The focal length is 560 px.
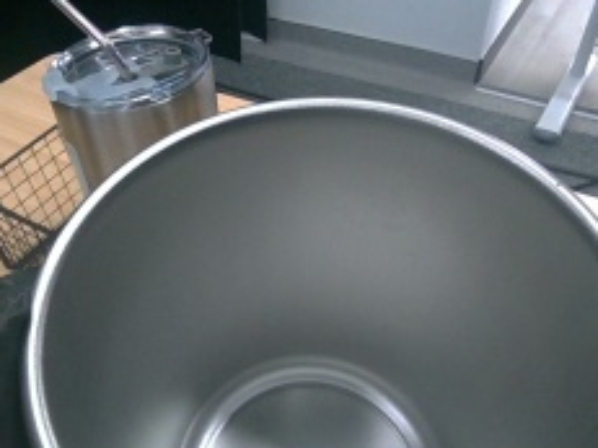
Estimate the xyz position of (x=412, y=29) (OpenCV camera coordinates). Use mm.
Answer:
(360, -617, 1848)

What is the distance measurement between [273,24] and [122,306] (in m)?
2.13

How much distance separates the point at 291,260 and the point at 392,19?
1900 millimetres

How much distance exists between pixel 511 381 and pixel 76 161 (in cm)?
26.6

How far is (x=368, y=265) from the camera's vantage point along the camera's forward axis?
0.11 m

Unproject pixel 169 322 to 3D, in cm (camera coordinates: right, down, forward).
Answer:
(-2.2, 1.7, 9.6)

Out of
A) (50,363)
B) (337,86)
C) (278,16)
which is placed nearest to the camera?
(50,363)

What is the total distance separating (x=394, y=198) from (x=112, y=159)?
0.718 feet

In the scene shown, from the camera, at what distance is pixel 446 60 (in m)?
1.83

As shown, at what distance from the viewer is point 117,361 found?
8.7 centimetres

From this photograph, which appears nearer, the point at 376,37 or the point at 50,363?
the point at 50,363

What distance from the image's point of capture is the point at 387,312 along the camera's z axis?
4.31 inches

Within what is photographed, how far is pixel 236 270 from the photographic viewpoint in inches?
4.07

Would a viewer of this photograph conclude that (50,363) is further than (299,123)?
No

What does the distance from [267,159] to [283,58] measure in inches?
77.60

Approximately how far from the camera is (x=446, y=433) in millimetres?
103

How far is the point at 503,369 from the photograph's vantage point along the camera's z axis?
0.09 metres

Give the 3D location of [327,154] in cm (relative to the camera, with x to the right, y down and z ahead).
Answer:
(0.5, -1.2, 9.8)

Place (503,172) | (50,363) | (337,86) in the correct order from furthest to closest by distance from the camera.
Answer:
(337,86) → (503,172) → (50,363)

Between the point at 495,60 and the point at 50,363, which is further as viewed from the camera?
the point at 495,60

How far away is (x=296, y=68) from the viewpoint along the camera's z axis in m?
1.93

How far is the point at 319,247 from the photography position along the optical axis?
0.350ft

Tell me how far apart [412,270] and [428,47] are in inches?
74.53
